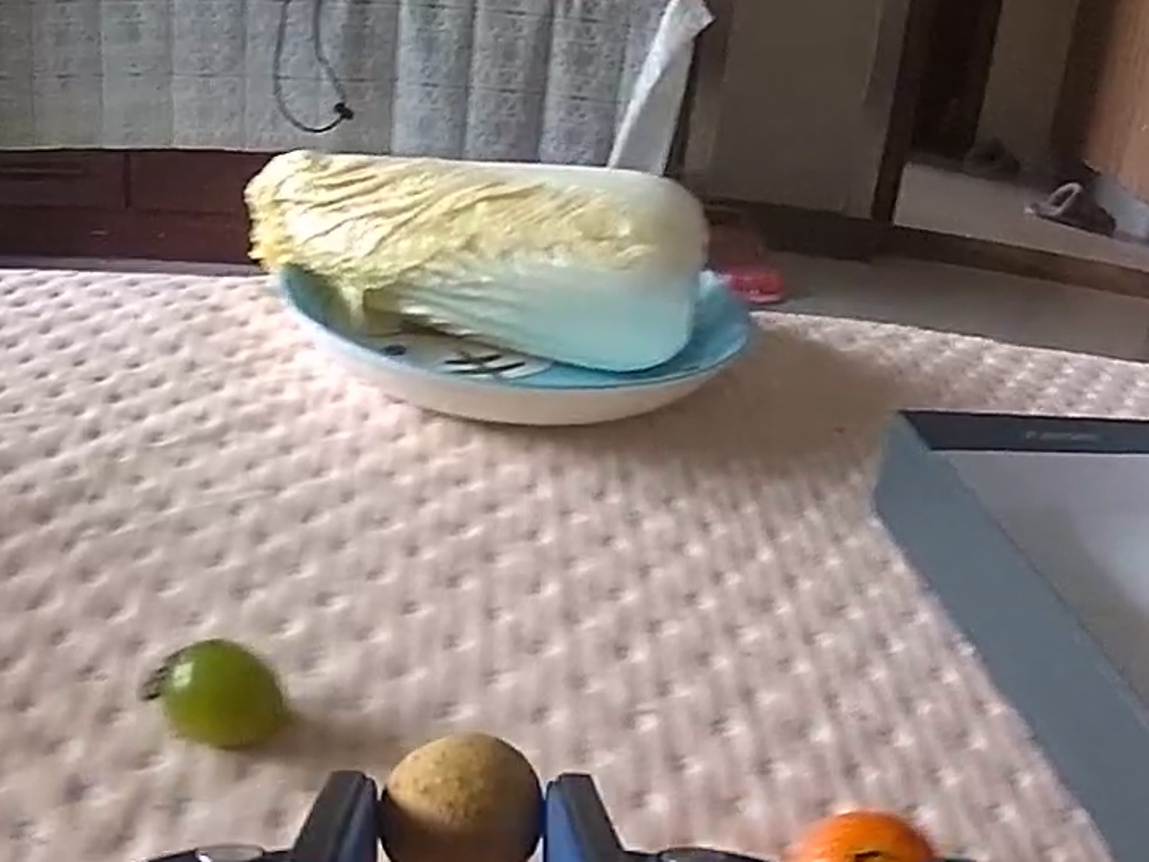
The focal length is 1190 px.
The camera is separated from the small brown fruit at (460, 816) by 14.7 cm.
The camera is separated from the green tomato at (214, 687) by 28.7 cm.
Between the green tomato at (214, 687) and the small brown fruit at (460, 816), the distance is 15.2 cm.
Width-wise, the green tomato at (214, 687) comes in at 2.9 cm.
